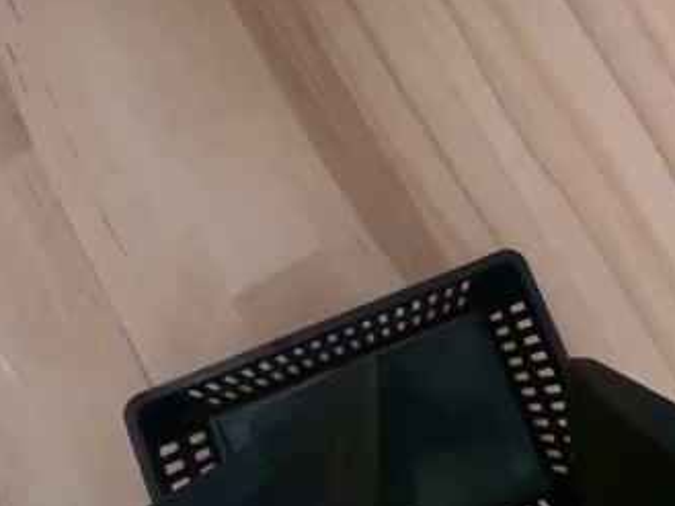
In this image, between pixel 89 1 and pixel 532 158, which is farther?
pixel 89 1

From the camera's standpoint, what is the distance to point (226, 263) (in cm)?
30.5

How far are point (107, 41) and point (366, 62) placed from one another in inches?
4.78

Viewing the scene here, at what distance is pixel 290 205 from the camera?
1.012 feet

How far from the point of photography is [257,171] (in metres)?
0.31

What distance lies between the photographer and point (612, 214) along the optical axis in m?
0.30

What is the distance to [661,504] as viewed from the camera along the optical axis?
7.2cm

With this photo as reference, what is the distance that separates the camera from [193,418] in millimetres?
272

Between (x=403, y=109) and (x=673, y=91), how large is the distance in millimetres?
134

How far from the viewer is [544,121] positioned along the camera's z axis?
0.31m

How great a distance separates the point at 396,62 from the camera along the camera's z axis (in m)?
0.32

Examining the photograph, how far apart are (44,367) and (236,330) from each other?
0.273 feet

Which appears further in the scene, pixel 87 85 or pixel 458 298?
pixel 87 85

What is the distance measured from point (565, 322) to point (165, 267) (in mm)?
182

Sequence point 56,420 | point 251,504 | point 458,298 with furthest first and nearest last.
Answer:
point 56,420 → point 458,298 → point 251,504

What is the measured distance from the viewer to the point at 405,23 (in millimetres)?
322

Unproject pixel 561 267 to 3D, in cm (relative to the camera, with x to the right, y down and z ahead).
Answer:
(10.4, 0.7, 29.7)

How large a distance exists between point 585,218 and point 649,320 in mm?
56

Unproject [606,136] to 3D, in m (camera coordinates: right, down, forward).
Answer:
(0.130, -0.056, 0.307)

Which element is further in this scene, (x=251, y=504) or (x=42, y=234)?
(x=42, y=234)

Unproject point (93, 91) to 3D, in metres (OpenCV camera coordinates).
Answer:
(-0.111, -0.075, 0.323)

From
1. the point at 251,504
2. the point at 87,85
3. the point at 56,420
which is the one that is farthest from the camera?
the point at 87,85

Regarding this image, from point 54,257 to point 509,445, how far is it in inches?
8.56
